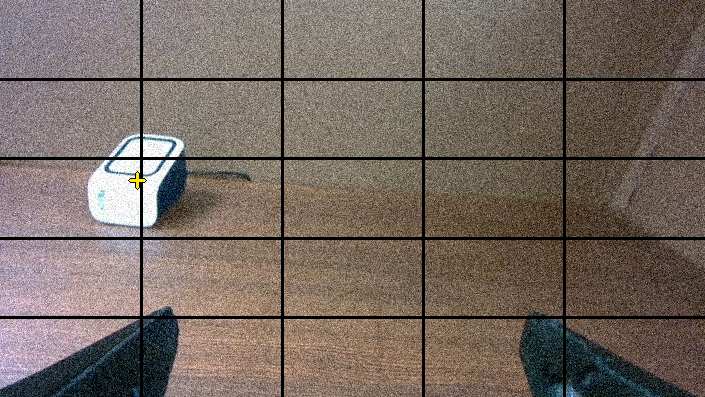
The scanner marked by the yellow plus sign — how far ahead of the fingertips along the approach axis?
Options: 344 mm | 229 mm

344 mm

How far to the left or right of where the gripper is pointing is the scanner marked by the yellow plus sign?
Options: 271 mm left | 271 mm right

271 mm left

